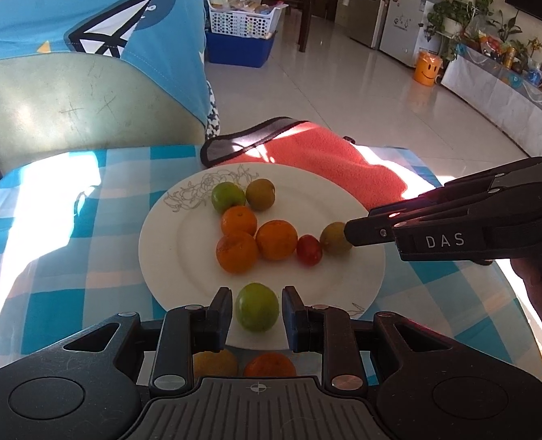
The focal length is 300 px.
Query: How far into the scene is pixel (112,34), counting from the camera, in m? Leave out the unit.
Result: 0.244
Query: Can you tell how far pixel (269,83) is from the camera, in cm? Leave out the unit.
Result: 144.8
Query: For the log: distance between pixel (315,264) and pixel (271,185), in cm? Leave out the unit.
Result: 8.6
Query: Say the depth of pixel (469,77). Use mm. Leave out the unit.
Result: 1750
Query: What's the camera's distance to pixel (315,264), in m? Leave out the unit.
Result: 0.233
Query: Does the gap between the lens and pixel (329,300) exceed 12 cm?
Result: Yes.
